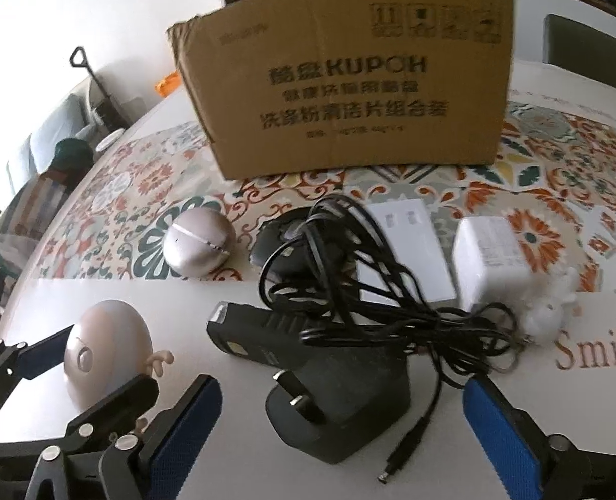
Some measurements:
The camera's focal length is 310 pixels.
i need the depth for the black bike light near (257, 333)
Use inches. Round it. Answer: 5 inches
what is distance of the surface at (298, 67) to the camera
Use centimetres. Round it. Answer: 18 centimetres
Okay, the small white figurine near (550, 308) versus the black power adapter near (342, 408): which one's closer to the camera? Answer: The black power adapter
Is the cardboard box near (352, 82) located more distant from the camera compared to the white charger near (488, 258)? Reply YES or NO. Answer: YES
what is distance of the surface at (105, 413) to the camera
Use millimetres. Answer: 95 millimetres
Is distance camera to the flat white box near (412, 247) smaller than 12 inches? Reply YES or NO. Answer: YES
